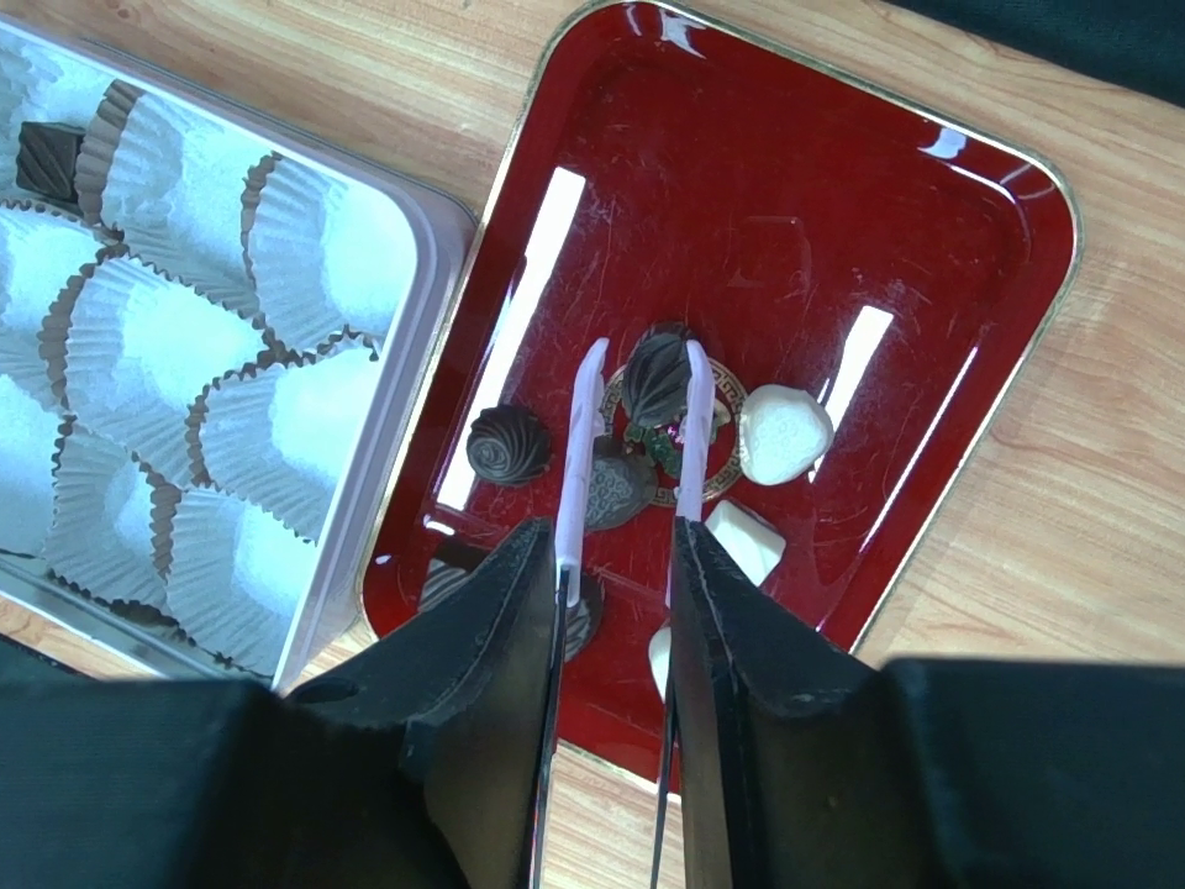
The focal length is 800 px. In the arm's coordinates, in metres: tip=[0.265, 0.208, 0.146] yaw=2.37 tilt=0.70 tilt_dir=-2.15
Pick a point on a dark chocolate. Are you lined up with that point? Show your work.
Dark chocolate: at (658, 377)
Spot straight below the gripper: (668, 424)
Gap right in the picture ≈ -0.003 m
Gap up in the picture ≈ 0.016 m
Picture right, in the arm's axes = (cos(yaw), sin(yaw)) = (cos(2.37), sin(2.37)) = (-0.717, 0.697)
Picture up, in the arm's axes = (-sin(yaw), cos(yaw)) = (-0.697, -0.717)
Move = gap right · picture right + gap up · picture up = -0.003 · (-0.717, 0.697) + 0.016 · (-0.697, -0.717) = (-0.009, -0.014) m
New position = tip + move = (0.265, 0.208) + (-0.009, -0.014) = (0.256, 0.194) m
Length of the move = √((-0.009)² + (-0.014)²) = 0.017 m
Lined up (within 0.02 m)? 0.017 < 0.02, so yes
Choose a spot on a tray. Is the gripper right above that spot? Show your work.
Tray: at (868, 205)
Spot straight below the gripper: (668, 424)
Gap right in the picture ≈ 0.061 m
Gap up in the picture ≈ 0.069 m
Picture right, in the arm's axes = (cos(yaw), sin(yaw)) = (cos(2.37), sin(2.37)) = (-0.717, 0.697)
Picture up, in the arm's axes = (-sin(yaw), cos(yaw)) = (-0.697, -0.717)
Move = gap right · picture right + gap up · picture up = 0.061 · (-0.717, 0.697) + 0.069 · (-0.697, -0.717) = (-0.092, -0.007) m
New position = tip + move = (0.265, 0.208) + (-0.092, -0.007) = (0.173, 0.201) m
Length of the move = √((-0.092)² + (-0.007)²) = 0.092 m
Lined up (within 0.02 m)? 0.092 ≥ 0.02, so no
